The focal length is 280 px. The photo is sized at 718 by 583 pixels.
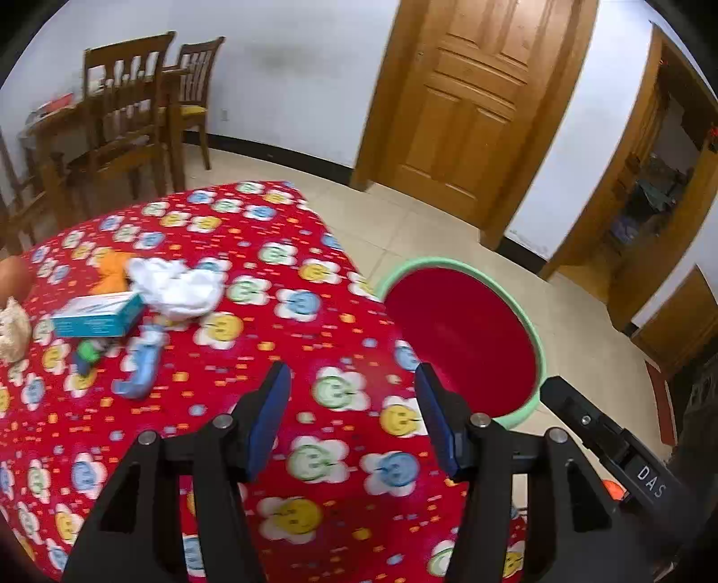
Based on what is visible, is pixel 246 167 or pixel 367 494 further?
pixel 246 167

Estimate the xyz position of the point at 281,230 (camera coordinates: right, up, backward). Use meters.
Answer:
(-0.088, 0.078, -0.312)

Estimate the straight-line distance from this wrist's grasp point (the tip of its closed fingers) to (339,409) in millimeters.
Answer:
73

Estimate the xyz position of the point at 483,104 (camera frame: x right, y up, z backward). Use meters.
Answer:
(0.731, 1.105, -1.173)

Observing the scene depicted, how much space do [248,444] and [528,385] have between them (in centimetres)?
33.6

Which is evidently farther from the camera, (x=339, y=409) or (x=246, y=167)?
(x=246, y=167)

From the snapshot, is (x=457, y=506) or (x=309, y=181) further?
(x=309, y=181)

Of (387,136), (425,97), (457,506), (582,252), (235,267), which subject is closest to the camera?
(457,506)

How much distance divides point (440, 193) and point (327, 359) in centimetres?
170.5

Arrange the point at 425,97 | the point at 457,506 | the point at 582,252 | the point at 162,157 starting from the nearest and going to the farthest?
the point at 457,506, the point at 162,157, the point at 425,97, the point at 582,252

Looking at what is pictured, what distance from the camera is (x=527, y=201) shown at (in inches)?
49.49

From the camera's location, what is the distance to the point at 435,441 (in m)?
0.083

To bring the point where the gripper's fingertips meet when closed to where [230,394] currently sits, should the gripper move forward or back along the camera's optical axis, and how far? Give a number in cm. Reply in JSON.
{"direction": "forward", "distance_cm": 4.3}

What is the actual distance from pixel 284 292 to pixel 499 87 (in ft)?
5.513

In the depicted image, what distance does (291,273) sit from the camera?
10.47 inches

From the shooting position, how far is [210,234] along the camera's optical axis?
0.282 metres

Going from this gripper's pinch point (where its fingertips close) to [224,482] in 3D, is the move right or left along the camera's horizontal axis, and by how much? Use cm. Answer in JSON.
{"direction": "left", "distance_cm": 3.1}

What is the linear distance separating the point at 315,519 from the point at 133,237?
1.144 ft

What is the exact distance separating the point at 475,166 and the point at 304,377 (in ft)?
5.584

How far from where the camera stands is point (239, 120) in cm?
157.2

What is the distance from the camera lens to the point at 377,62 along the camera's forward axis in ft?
3.512

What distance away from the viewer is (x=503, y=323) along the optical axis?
1.231 ft

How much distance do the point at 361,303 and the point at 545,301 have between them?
153.6 cm

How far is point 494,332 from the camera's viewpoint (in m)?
0.391

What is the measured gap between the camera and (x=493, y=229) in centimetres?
146.8

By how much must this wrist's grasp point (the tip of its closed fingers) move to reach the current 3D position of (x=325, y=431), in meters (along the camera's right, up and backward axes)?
(-0.021, -0.057, -0.042)

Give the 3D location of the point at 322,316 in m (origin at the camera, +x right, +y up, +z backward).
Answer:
(-0.029, -0.017, -0.238)
